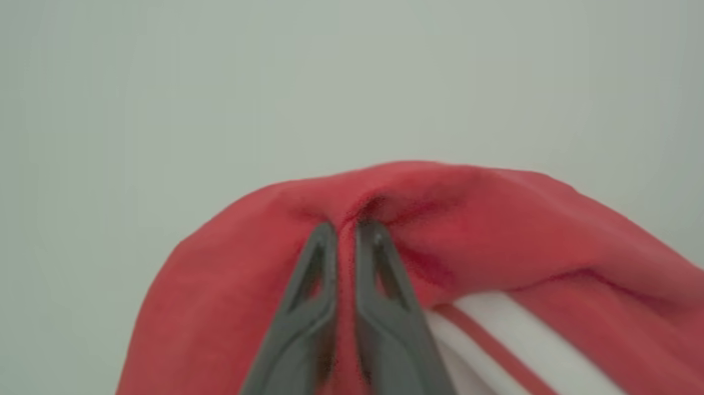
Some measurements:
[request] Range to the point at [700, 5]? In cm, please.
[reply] 39.4cm
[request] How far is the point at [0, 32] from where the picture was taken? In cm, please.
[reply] 37.1cm
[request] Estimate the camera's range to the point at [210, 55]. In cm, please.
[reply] 39.6cm
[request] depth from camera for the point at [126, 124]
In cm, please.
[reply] 40.2cm
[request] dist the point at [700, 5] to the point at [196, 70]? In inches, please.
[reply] 16.3in
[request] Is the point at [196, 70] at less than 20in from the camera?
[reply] yep
